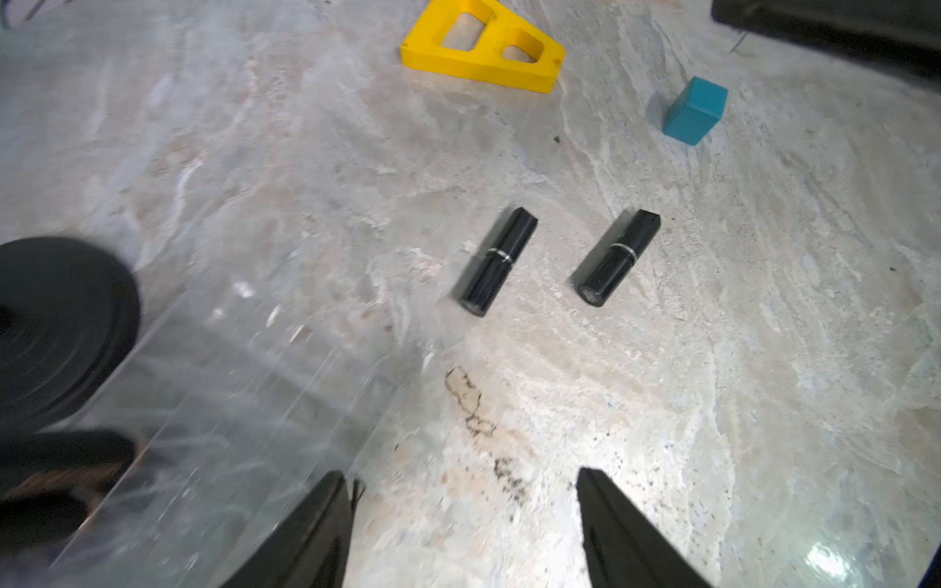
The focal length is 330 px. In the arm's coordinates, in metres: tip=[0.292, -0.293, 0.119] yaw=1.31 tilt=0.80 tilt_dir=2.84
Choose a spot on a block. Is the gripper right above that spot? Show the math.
Block: pixel (697, 109)
Going straight down, the gripper lands at: (457, 451)
Error right in the image ≈ 0.185 m
Error up in the image ≈ 0.229 m
Image right, in the arm's axes = (cos(yaw), sin(yaw)) = (cos(1.31), sin(1.31)) = (0.258, 0.966)
Image up, in the arm's axes = (-sin(yaw), cos(yaw)) = (-0.966, 0.258)
Move = error right × image right + error up × image up = 0.185 × (0.258, 0.966) + 0.229 × (-0.966, 0.258) = (-0.173, 0.238) m
New position = tip + move = (0.292, -0.293) + (-0.173, 0.238) = (0.119, -0.055) m
Distance to move = √((-0.173)² + 0.238²) = 0.294 m
Lined up (within 0.02 m)? 0.294 ≥ 0.02, so no
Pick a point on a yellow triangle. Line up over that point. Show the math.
Yellow triangle: pixel (482, 64)
Going straight down, the gripper lands at: (457, 451)
Error right in the image ≈ 0.020 m
Error up in the image ≈ 0.278 m
Image right, in the arm's axes = (cos(yaw), sin(yaw)) = (cos(1.31), sin(1.31)) = (0.258, 0.966)
Image up, in the arm's axes = (-sin(yaw), cos(yaw)) = (-0.966, 0.258)
Move = error right × image right + error up × image up = 0.020 × (0.258, 0.966) + 0.278 × (-0.966, 0.258) = (-0.263, 0.091) m
New position = tip + move = (0.292, -0.293) + (-0.263, 0.091) = (0.029, -0.202) m
Distance to move = √((-0.263)² + 0.091²) = 0.278 m
Already lined up (within 0.02 m)? 0.278 ≥ 0.02, so no
